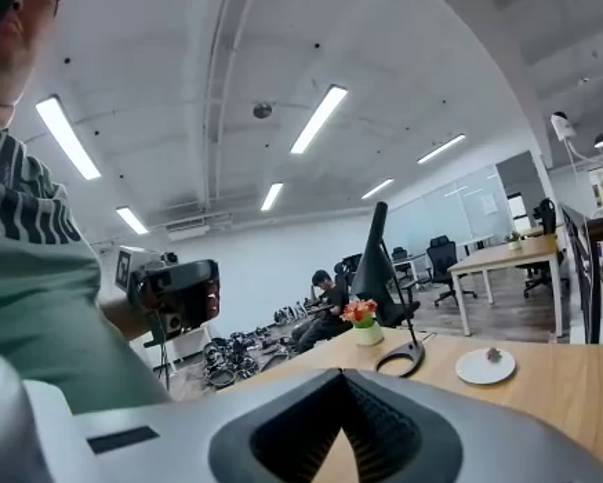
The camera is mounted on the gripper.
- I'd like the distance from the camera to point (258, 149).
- 4.02 metres
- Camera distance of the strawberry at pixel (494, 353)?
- 0.34 metres
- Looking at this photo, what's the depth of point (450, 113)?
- 3.68 metres
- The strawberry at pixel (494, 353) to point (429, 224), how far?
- 5.81 metres
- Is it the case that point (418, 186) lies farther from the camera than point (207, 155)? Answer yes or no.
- yes
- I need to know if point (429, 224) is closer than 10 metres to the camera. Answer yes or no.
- yes
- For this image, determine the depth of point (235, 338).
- 4.67 metres
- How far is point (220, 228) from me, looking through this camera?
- 5.34 metres
